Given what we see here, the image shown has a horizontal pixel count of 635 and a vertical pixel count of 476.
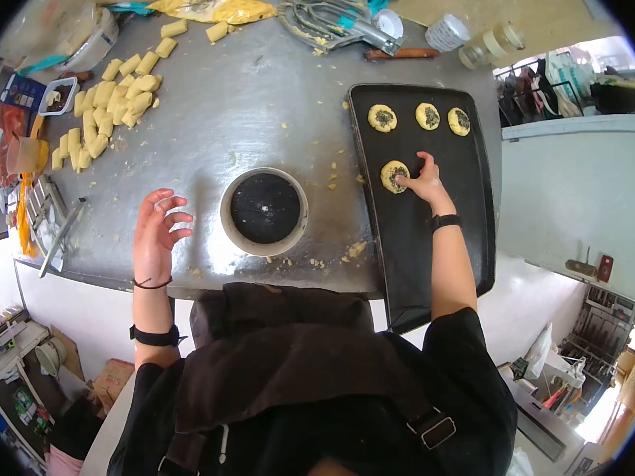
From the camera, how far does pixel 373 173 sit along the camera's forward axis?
520 mm

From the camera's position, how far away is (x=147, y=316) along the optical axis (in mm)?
272

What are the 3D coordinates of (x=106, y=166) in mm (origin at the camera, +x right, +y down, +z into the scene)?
(-509, -175, 408)

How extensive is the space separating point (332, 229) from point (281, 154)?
7.66 inches

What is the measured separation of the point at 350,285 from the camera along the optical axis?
56.3cm

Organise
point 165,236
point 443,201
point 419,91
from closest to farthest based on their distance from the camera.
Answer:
point 165,236
point 443,201
point 419,91

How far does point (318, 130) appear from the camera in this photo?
483 millimetres

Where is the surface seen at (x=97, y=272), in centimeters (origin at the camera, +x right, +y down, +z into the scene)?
(-57.5, 9.2, 44.4)

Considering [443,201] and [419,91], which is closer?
[443,201]

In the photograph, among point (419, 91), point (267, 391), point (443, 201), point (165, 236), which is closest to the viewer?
point (267, 391)

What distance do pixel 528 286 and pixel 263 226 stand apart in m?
2.73

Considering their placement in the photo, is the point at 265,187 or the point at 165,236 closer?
the point at 165,236

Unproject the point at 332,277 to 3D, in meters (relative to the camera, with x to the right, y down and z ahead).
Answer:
(0.035, 0.090, 0.552)

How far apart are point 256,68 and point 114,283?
62.3 cm

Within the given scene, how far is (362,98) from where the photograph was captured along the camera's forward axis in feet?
1.56

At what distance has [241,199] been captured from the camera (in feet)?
1.54

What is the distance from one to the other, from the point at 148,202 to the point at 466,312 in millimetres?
498

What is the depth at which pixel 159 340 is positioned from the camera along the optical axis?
0.927ft

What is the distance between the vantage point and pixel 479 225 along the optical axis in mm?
599

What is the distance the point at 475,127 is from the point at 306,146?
49.5 centimetres

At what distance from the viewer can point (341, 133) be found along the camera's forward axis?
0.50 m

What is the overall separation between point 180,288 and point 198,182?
242 millimetres

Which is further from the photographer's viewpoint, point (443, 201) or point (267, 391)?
point (443, 201)
